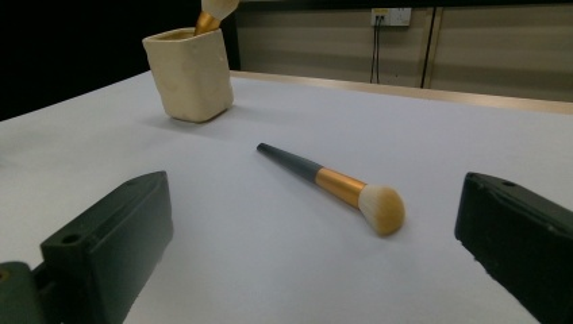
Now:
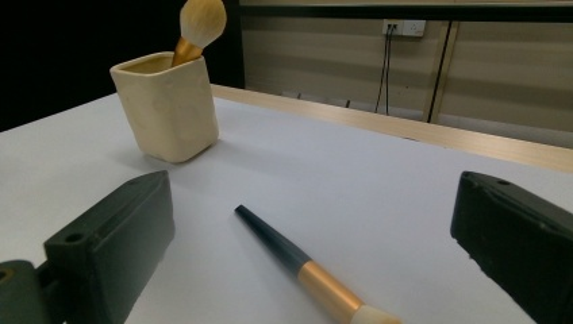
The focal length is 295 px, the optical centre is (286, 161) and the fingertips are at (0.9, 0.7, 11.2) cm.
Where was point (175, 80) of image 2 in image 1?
[199, 46]
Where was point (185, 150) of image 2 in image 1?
[208, 109]
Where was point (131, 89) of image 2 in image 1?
[162, 55]
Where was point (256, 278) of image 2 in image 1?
[280, 187]
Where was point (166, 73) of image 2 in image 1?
[192, 39]
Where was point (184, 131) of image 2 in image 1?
[207, 92]
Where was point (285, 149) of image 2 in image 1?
[294, 107]
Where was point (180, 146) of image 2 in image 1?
[204, 105]
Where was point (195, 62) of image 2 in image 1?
[214, 33]
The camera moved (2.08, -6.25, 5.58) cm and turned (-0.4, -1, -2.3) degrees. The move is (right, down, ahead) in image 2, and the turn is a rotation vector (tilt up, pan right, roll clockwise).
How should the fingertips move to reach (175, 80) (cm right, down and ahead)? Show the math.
Same point in image 1: (199, 46)
Lens distortion: small
With the camera's turn undone = (199, 46) rotated by (0.4, 1, 2.3) degrees = (209, 41)
Parallax in y = 41 − 80 = -39 px
Pixels from centre = 41 − 161 = -120 px
Depth = (focal length × move down − pixels from centre × move ahead) ÷ parallax = (295 × (-6.25) − (-120) × 5.58) ÷ (-39) = (-1843.75 − (-669.6)) ÷ (-39) = -1174.15 ÷ (-39) = 30.1 cm
Right of the camera = (x − centre x) × depth ÷ focal length = (175 − 286) × 30.1 ÷ 295 = -11.3 cm
Down from the camera = (y − centre y) × depth ÷ focal length = (80 − 161) × 30.1 ÷ 295 = -8.3 cm
Offset = (right, down, depth) − fingertips = (-11.3, -8.3, 30.1) − (0.9, 0.7, 11.2) = (-12.2, -9.0, 18.9) cm
Would the fingertips close on that exact spot? no
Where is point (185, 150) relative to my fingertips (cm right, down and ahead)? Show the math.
Same point in image 1: (208, 109)
Lens distortion: small
With the camera's turn undone = (208, 109) rotated by (0.4, 1, 2.3) degrees = (216, 104)
Parallax in y = 104 − 150 = -46 px
Pixels from centre = 104 − 161 = -57 px
Depth = (focal length × move down − pixels from centre × move ahead) ÷ parallax = (295 × (-6.25) − (-57) × 5.58) ÷ (-46) = (-1843.75 − (-318.06)) ÷ (-46) = -1525.69 ÷ (-46) = 33.2 cm
Right of the camera = (x − centre x) × depth ÷ focal length = (185 − 286) × 33.2 ÷ 295 = -11.4 cm
Down from the camera = (y − centre y) × depth ÷ focal length = (150 − 161) × 33.2 ÷ 295 = -1.2 cm
Offset = (right, down, depth) − fingertips = (-11.4, -1.2, 33.2) − (0.9, 0.7, 11.2) = (-12.3, -1.9, 22.0) cm
Would the fingertips close on that exact spot? no
